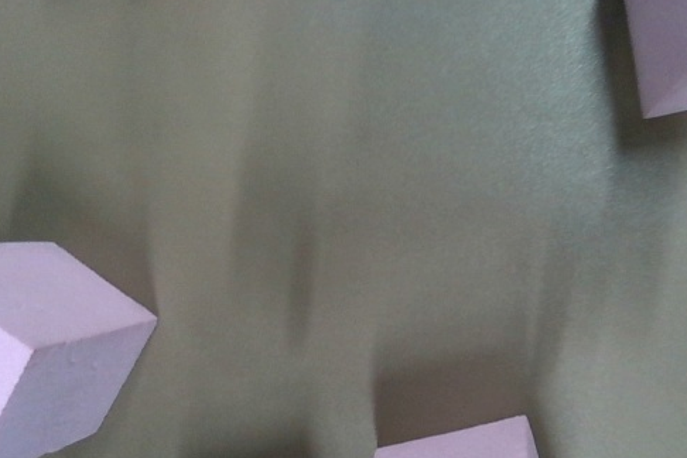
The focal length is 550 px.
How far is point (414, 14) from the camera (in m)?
0.199
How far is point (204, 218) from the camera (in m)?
0.219
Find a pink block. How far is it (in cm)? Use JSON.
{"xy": [54, 338], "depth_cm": 17.7}
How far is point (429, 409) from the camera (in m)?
0.210
